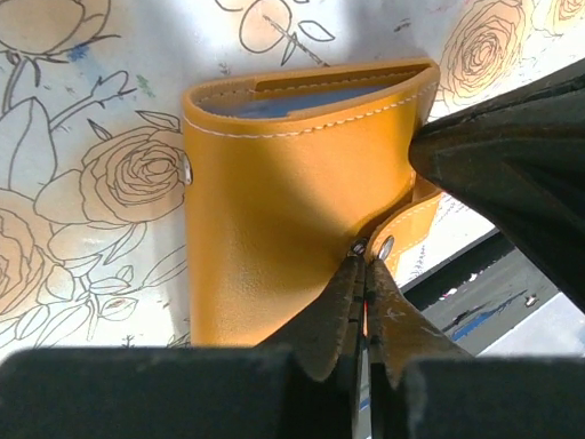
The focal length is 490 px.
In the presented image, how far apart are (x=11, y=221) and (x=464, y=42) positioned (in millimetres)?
122

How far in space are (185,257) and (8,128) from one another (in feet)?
0.180

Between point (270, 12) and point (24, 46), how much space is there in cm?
4.5

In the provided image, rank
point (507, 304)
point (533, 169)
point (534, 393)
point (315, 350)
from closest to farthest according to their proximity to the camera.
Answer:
point (534, 393) → point (315, 350) → point (533, 169) → point (507, 304)

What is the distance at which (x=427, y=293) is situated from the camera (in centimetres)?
24.3

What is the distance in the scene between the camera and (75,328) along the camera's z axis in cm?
13.5

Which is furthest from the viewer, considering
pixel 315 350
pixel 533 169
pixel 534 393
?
pixel 533 169

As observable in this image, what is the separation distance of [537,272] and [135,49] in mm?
292

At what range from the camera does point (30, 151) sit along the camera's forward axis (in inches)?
3.91

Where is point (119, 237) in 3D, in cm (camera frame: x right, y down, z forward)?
(-4.0, 0.4, 12.3)

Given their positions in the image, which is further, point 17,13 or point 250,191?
point 250,191

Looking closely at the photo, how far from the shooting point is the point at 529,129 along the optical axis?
97mm

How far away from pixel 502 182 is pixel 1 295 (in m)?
0.117

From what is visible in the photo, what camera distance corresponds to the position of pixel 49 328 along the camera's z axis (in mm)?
130

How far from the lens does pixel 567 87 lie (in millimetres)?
96

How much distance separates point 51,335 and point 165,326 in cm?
3.0

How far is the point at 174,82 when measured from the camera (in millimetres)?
104

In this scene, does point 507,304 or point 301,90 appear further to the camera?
point 507,304

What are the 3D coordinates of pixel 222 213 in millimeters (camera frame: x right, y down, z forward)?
(-15, -1, 111)

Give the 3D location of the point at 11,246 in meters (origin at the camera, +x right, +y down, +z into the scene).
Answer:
(-0.057, 0.005, 0.111)

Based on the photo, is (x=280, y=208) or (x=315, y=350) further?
(x=280, y=208)

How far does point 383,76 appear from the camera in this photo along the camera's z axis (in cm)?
12.5

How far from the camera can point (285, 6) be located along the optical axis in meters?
0.104
